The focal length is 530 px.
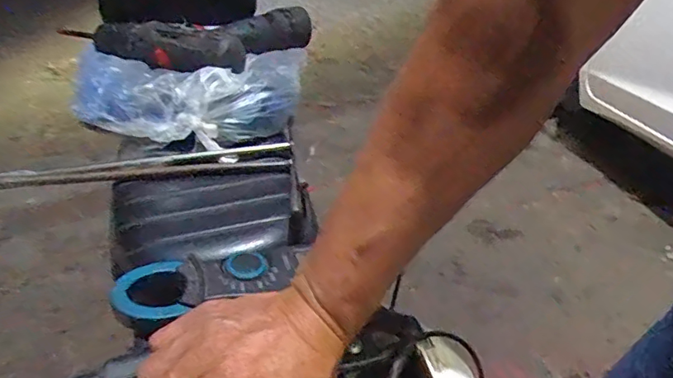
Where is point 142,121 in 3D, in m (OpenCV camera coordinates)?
(-0.175, -0.061, 0.475)

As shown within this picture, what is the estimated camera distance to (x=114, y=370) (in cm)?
32.2

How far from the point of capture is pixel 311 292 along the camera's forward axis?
306 millimetres

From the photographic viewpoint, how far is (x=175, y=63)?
51.5 centimetres

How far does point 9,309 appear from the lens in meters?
1.302

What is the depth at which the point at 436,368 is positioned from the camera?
33.0 centimetres

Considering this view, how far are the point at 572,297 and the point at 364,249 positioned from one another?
3.959ft

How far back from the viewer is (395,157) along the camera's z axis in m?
0.277

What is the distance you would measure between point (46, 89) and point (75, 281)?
106.7cm

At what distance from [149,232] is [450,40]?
0.285 meters

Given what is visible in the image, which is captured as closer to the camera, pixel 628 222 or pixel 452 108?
pixel 452 108

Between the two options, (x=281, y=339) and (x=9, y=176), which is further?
(x=9, y=176)

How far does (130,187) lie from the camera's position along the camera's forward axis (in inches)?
17.90

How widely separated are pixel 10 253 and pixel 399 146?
4.496 ft

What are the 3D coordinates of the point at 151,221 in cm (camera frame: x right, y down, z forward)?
(-15.1, 2.7, 43.0)

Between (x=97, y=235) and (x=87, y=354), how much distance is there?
1.145ft

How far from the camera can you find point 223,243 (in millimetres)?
417

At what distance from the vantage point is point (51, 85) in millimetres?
2060

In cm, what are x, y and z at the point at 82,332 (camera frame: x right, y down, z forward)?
(-60.5, 34.2, 124.9)

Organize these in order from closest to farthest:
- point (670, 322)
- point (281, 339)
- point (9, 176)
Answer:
point (281, 339) → point (9, 176) → point (670, 322)

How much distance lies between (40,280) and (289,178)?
1.150m

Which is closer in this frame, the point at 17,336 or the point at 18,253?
the point at 17,336

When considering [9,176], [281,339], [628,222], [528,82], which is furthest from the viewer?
[628,222]
